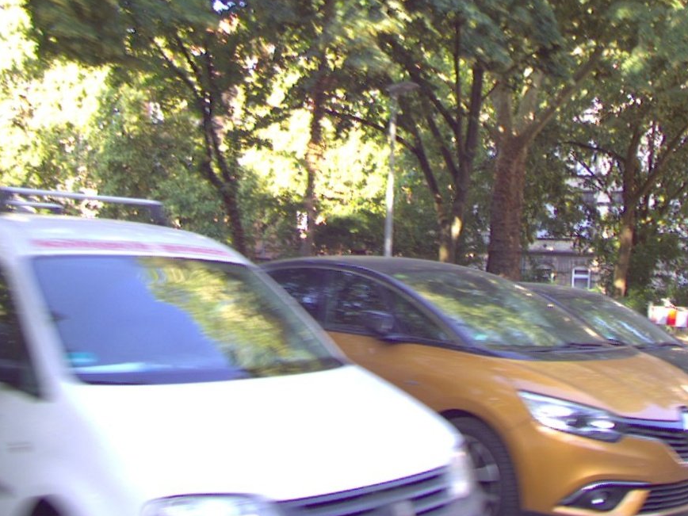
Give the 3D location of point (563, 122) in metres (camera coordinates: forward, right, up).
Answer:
(24.36, 6.53, 3.90)

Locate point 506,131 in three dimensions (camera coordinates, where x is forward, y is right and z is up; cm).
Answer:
(2097, 417, 316)

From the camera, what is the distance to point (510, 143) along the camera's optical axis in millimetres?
20969

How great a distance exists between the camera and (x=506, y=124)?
2098 cm

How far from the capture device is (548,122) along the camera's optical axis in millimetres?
23268

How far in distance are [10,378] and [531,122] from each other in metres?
18.9

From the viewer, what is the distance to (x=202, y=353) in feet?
11.8

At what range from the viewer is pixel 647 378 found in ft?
15.1

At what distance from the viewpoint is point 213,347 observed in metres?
3.79

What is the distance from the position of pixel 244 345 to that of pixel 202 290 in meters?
1.22

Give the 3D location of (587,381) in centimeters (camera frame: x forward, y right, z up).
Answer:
(443, 133, -66)

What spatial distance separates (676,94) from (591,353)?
14933mm

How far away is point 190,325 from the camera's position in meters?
4.80

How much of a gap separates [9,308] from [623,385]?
3.33m

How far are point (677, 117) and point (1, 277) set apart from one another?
20.9 metres

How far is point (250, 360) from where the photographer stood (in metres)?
3.70

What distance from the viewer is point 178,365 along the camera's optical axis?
3.21 meters
